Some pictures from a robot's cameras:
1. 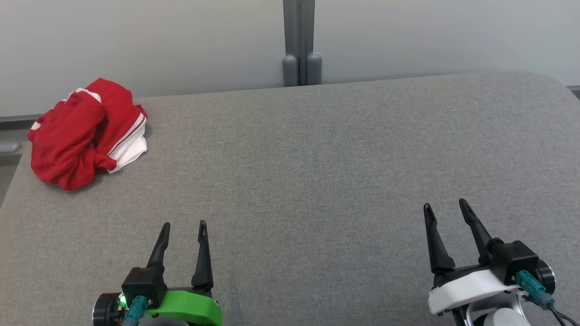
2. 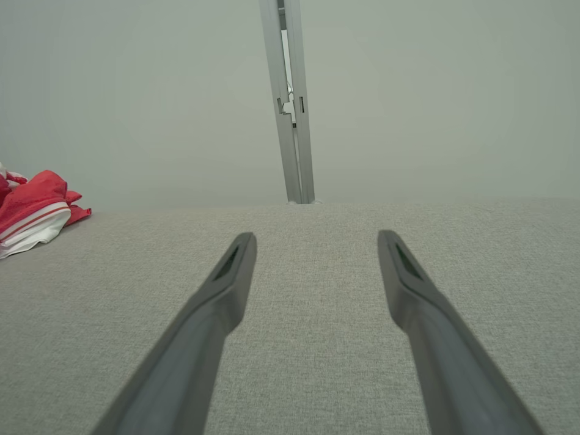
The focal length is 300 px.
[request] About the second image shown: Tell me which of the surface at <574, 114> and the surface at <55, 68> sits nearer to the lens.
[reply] surface at <574, 114>
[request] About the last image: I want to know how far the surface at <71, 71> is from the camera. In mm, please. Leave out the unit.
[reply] 765
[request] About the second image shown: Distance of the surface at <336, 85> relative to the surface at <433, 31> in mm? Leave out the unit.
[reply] 217
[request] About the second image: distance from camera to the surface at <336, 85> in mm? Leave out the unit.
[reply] 664
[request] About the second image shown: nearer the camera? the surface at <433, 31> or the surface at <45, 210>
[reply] surface at <45, 210>
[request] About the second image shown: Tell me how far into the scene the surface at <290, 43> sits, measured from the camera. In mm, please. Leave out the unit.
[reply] 645
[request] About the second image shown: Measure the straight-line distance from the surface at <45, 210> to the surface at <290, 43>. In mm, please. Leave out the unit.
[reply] 552
